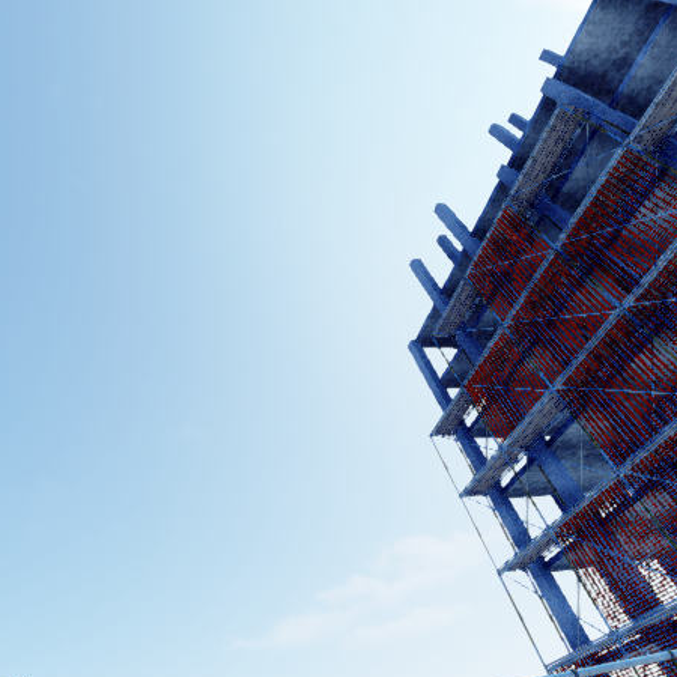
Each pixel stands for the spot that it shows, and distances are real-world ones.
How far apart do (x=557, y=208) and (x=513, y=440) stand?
35.1 ft

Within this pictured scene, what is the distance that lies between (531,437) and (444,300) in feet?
36.9

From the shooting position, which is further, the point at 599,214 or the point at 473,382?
the point at 473,382

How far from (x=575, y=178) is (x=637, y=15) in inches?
282

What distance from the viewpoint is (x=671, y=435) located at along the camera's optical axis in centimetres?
1651

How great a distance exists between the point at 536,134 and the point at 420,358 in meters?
13.9

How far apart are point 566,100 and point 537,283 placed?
8385 millimetres

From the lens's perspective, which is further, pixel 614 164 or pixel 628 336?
pixel 614 164

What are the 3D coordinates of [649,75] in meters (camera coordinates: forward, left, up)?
(21.42, -11.85, 9.94)

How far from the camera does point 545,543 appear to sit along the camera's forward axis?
21.0 m

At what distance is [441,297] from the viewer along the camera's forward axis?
31.5 metres

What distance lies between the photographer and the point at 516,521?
80.0 feet

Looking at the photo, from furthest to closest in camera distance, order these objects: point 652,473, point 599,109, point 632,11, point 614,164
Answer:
point 632,11
point 599,109
point 614,164
point 652,473

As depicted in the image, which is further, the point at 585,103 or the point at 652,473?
the point at 585,103

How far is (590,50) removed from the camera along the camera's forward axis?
24343 millimetres

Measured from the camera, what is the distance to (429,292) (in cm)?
3241

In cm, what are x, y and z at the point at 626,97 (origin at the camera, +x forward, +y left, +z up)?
(2173, -1123, 934)

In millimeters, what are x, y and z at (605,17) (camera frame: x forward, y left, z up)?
(23591, -11148, 13436)

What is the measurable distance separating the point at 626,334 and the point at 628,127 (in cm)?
857

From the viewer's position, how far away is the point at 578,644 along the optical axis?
1982cm

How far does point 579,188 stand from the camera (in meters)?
24.1

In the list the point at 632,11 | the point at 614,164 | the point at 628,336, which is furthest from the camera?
the point at 632,11

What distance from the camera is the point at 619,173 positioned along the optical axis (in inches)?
762
